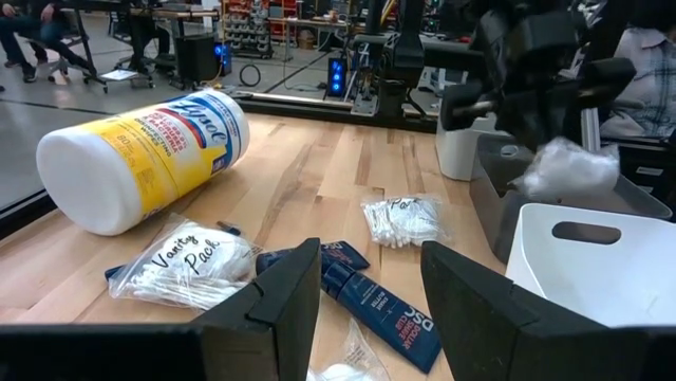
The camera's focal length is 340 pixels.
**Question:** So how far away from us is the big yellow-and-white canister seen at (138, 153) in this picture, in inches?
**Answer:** 12.4 inches.

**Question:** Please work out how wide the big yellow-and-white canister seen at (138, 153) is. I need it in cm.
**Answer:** 10.4 centimetres.

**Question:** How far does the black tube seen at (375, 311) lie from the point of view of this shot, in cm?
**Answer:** 26.5 centimetres.

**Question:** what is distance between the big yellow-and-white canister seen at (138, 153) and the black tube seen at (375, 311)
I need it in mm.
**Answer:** 254 millimetres.

